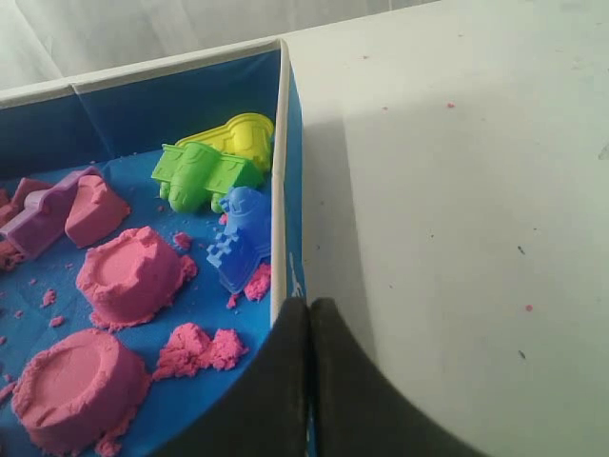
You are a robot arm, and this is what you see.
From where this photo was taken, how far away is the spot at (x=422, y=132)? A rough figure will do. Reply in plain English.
The distance between the lens and the spot at (x=422, y=132) is 0.39 m.
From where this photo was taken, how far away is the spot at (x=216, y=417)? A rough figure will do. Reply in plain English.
The distance between the lens and the spot at (x=216, y=417) is 0.07 m.
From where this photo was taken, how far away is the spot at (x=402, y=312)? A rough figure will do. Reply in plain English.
The distance between the lens and the spot at (x=402, y=312) is 0.26 m.
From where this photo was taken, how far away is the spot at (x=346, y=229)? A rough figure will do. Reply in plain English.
The distance between the lens and the spot at (x=346, y=229) is 0.31 m.
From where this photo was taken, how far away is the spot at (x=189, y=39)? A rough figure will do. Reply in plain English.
The distance between the lens and the spot at (x=189, y=39) is 0.66 m.
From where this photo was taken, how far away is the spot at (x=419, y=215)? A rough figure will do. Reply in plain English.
The distance between the lens and the spot at (x=419, y=215) is 0.31 m.
